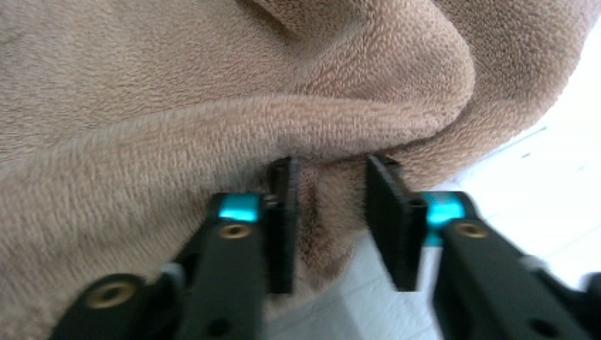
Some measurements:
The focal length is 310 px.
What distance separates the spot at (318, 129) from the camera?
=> 9.3 cm
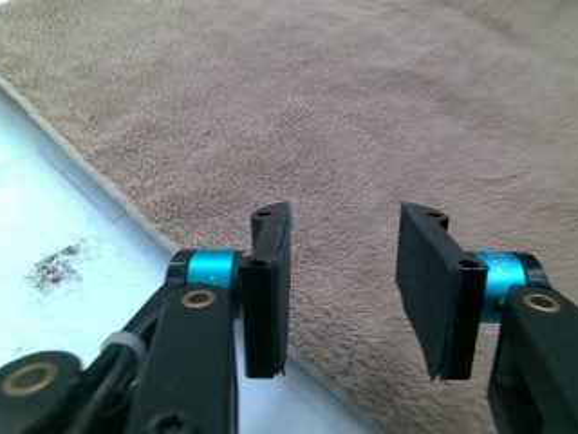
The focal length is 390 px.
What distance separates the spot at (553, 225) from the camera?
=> 16.8 cm
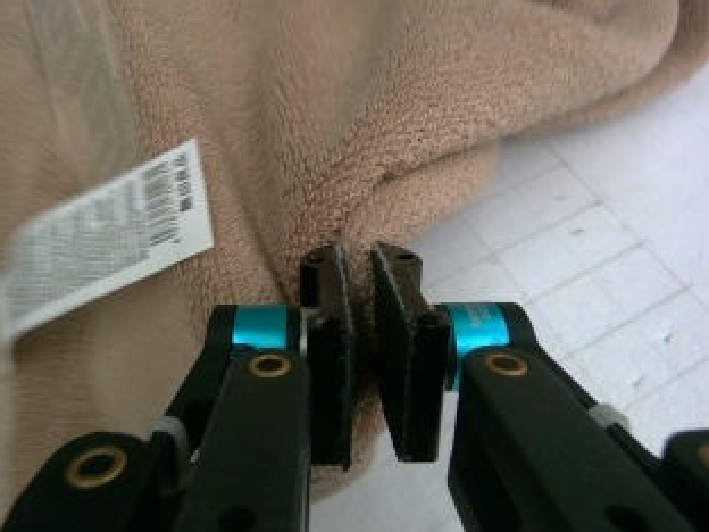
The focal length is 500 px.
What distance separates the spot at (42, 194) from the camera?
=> 15.7 cm
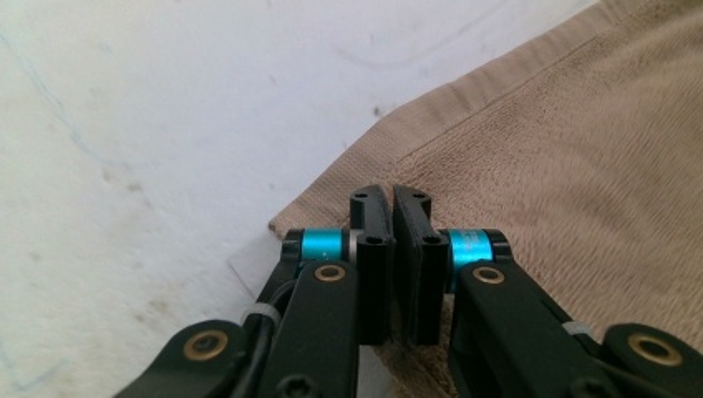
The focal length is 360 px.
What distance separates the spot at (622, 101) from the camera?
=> 18.3 cm
